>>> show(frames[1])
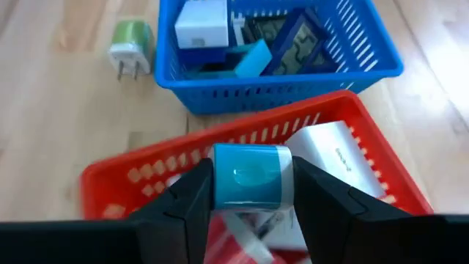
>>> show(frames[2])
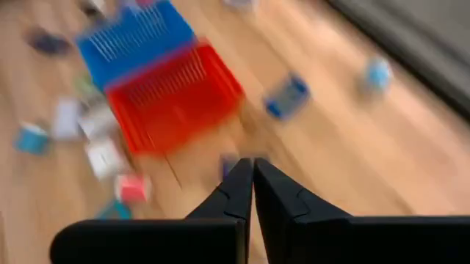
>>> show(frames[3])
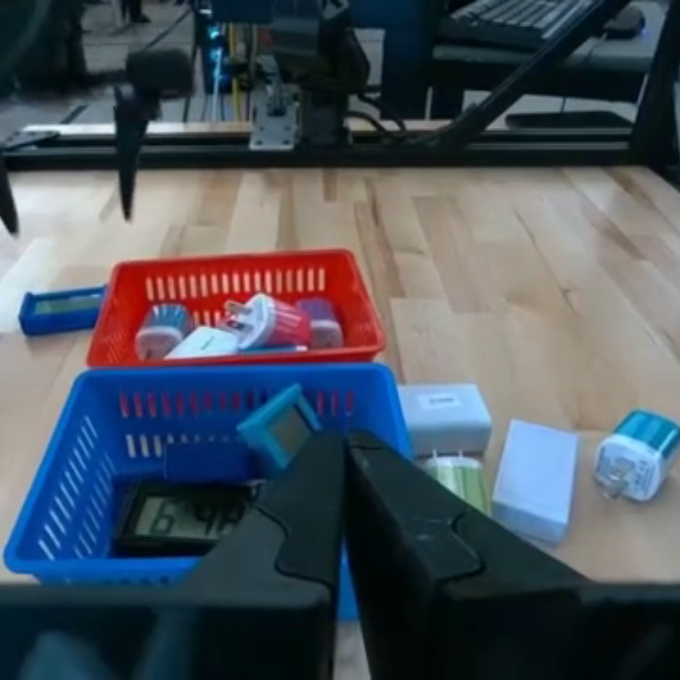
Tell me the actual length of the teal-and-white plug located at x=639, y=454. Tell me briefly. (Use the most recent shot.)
About 46 mm.
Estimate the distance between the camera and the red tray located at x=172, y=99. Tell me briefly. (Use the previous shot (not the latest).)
Estimated at 355 mm.
